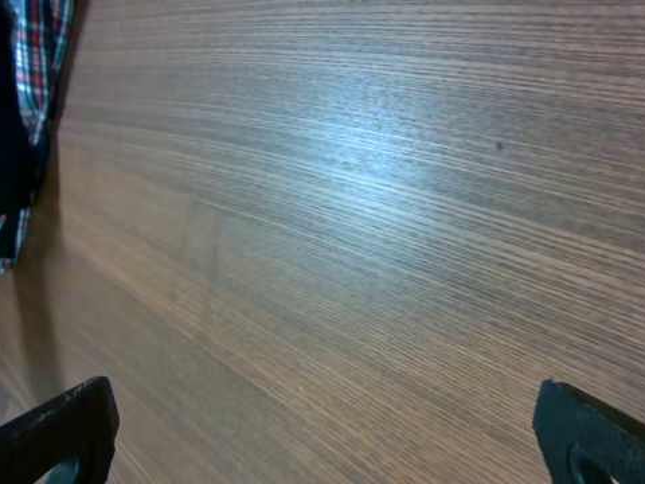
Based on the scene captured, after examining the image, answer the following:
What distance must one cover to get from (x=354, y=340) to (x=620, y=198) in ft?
0.48

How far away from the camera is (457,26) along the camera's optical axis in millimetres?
210

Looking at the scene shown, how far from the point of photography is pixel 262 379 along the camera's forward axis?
0.29 m

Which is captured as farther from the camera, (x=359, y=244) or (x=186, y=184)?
(x=186, y=184)

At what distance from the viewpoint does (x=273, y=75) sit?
284 millimetres

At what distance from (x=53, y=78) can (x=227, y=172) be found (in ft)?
0.95

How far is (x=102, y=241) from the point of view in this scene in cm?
41.6

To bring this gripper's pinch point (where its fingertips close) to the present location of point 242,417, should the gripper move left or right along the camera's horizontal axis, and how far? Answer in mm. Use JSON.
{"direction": "left", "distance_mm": 57}

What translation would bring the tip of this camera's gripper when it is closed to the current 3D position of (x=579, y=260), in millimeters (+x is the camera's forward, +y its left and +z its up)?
(84, -105, 27)

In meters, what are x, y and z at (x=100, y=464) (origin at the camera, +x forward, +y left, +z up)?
(0.089, 0.045, -0.045)

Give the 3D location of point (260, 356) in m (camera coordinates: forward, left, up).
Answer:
(0.291, 0.041, -0.076)

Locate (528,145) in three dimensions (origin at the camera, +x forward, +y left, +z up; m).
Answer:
(0.190, -0.092, 0.043)

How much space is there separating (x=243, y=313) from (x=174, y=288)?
0.08 metres

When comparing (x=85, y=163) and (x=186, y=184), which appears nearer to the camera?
(x=186, y=184)

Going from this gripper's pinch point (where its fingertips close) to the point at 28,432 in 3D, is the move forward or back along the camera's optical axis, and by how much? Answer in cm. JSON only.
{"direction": "back", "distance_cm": 2.6}

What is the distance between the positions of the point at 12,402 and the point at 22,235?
212 millimetres

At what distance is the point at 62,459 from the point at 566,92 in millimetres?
209

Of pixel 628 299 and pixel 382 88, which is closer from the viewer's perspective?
pixel 628 299

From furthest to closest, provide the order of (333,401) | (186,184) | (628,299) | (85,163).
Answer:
(85,163), (186,184), (333,401), (628,299)

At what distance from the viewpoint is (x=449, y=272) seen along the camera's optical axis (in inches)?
8.38

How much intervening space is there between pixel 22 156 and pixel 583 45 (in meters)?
0.51

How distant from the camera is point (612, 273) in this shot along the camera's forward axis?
17.2cm

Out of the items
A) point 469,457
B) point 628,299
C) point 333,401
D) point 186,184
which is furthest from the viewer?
point 186,184

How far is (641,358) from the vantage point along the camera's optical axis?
165mm

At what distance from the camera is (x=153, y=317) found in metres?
0.36

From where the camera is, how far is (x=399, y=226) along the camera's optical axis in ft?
0.75

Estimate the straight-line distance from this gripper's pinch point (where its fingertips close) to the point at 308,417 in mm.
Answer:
186
